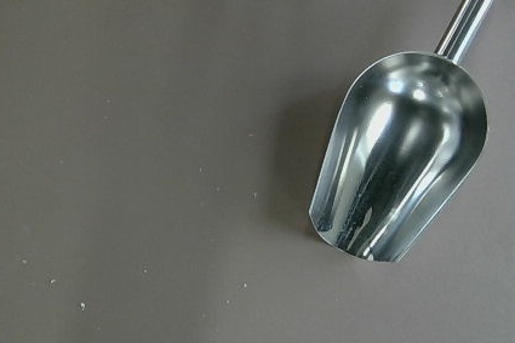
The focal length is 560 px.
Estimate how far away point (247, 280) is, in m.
0.394
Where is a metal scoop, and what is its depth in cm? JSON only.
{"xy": [410, 130], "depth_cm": 38.6}
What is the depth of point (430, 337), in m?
0.394
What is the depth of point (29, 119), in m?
0.401
